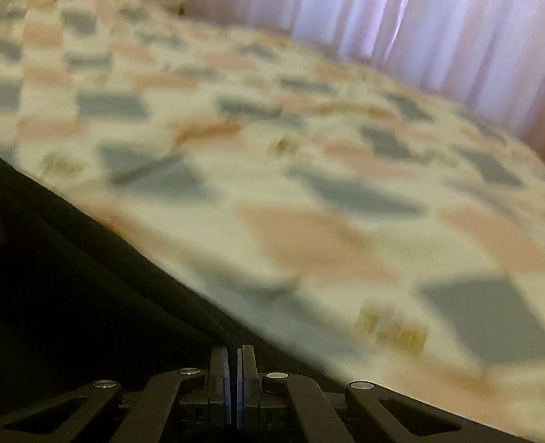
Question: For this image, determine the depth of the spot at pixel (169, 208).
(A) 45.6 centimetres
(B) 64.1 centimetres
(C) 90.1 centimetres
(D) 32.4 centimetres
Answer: A

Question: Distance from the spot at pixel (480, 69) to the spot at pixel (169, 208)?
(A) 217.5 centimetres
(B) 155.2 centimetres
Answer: B

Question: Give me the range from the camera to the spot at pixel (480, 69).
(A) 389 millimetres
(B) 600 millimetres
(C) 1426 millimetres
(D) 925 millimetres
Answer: C

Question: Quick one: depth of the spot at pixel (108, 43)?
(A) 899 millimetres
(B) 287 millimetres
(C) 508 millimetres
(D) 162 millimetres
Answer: A

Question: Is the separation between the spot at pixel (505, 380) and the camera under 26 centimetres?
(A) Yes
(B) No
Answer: B

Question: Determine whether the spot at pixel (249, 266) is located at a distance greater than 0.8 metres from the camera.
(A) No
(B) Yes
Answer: A

